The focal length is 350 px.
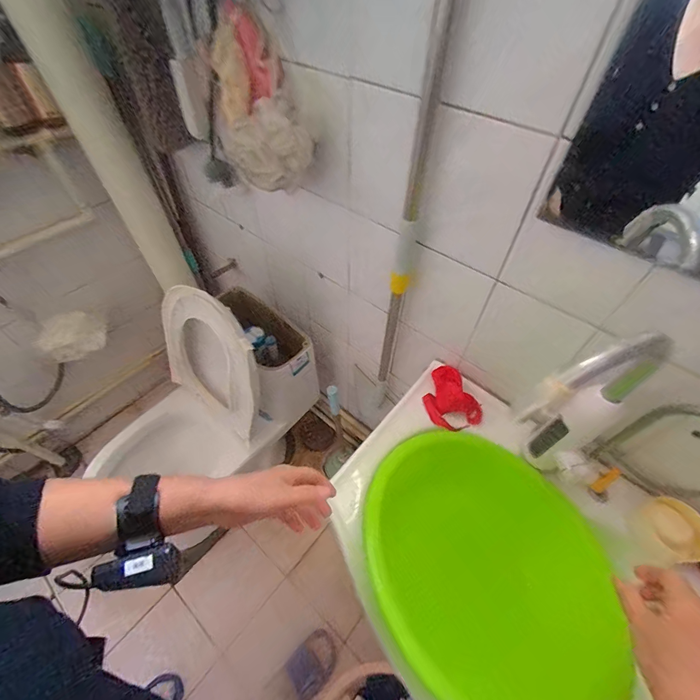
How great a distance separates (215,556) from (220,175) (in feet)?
3.646

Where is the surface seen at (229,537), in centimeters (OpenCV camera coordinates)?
(-39.5, 61.7, 114.9)

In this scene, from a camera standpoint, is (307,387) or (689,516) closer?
(689,516)

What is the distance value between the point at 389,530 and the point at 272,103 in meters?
0.723

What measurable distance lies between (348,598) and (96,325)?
3.657 feet

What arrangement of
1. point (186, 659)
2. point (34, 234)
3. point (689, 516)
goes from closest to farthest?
point (689, 516)
point (34, 234)
point (186, 659)

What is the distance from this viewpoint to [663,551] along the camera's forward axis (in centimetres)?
52.3

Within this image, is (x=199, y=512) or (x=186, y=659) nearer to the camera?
(x=199, y=512)

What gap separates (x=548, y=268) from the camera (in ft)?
1.567

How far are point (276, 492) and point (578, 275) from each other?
46.6 centimetres

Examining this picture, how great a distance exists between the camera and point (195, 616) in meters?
1.046

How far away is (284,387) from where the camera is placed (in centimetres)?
94.5

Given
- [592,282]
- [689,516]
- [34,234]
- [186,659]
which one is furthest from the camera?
[186,659]

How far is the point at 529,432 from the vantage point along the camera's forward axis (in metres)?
0.631

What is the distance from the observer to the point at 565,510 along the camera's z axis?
525 mm

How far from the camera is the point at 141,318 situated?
122.0 cm

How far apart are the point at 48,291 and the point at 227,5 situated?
2.832 feet

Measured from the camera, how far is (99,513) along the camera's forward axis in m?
0.330

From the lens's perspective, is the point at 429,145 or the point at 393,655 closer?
the point at 429,145

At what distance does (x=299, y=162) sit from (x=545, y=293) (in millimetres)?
435

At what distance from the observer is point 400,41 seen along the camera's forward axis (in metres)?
0.734

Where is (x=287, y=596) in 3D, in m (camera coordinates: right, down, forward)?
(-0.192, 0.756, 1.072)

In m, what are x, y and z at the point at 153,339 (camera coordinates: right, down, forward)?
(-0.721, -0.038, 1.282)
